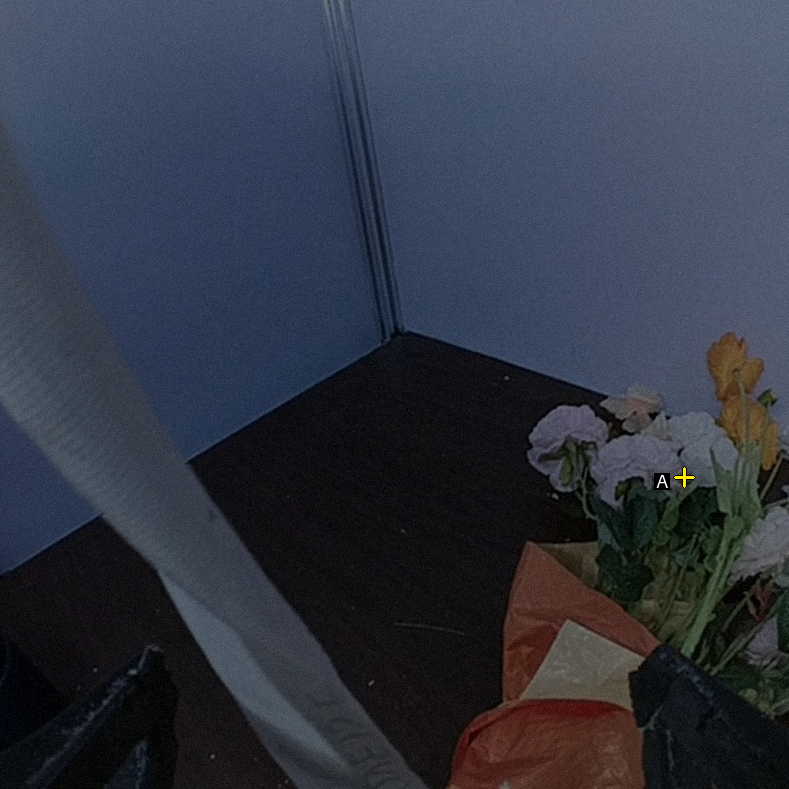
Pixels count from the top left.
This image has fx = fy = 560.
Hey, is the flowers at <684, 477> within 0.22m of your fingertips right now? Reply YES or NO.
NO
